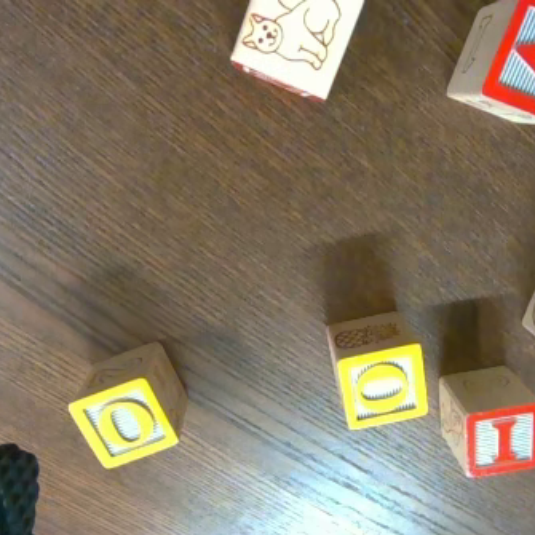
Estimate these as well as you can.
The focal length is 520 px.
**Question:** How far is the yellow cube near column 374, row 344 in front of your fingers, counting only the direction they point? Give it in inches. Tell me briefly.
**Answer:** Around 3.5 in to go.

**Question:** The yellow cube near column 374, row 344, relative to the gripper: left side or right side? Tell me briefly.
**Answer:** From what I can see, right.

